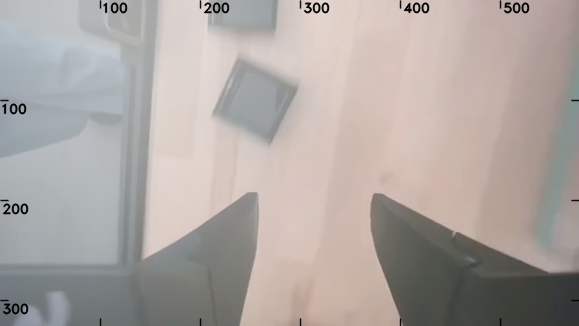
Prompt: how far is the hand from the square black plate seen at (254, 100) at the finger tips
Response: 7.5 inches

